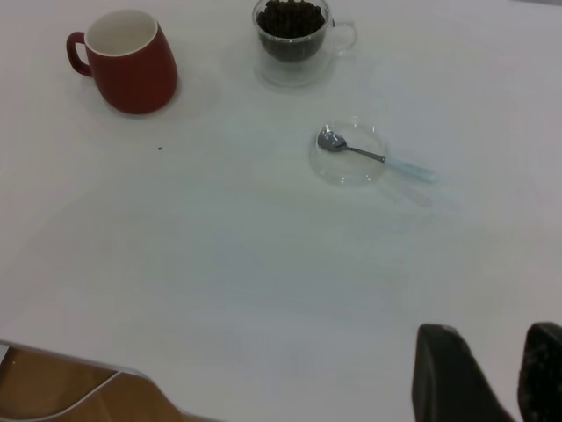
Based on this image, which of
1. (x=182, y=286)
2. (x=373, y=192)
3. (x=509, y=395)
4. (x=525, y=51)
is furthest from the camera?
(x=525, y=51)

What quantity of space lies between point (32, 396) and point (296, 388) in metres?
1.01

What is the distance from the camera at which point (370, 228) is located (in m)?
0.53

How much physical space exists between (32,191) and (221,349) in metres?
0.27

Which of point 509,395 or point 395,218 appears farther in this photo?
point 395,218

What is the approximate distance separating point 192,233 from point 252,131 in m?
0.14

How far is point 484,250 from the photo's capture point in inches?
20.37

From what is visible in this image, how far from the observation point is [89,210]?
557 mm

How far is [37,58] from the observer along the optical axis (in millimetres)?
674

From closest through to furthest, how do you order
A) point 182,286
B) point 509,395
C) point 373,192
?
point 509,395 → point 182,286 → point 373,192

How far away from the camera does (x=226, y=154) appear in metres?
0.59

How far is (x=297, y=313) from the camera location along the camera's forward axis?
49.2 cm

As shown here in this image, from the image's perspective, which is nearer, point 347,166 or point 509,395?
point 509,395

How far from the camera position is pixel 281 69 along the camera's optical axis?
2.130 ft

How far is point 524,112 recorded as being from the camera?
601 mm

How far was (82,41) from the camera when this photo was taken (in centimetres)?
62.3

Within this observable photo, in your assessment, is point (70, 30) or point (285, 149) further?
point (70, 30)

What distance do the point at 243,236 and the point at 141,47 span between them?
222 mm

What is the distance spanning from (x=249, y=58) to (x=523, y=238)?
374 millimetres

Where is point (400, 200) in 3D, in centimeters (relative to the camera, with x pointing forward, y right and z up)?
(54.9, 12.7, 1.6)

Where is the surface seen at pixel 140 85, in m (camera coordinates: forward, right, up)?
(0.587, -0.148, 0.142)

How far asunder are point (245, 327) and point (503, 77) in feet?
1.37

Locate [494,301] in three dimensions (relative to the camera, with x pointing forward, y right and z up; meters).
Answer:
(0.491, 0.199, -0.078)
